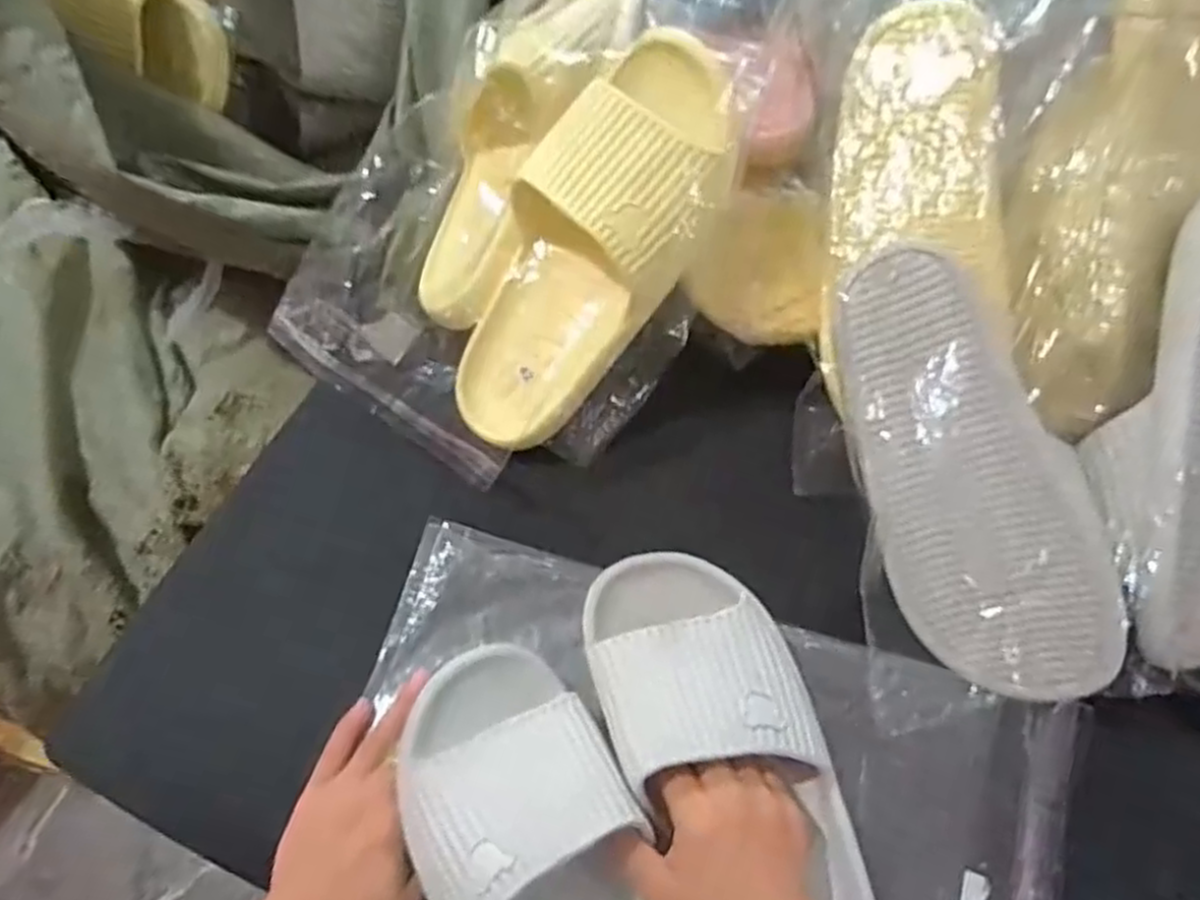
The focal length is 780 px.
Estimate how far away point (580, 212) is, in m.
0.424
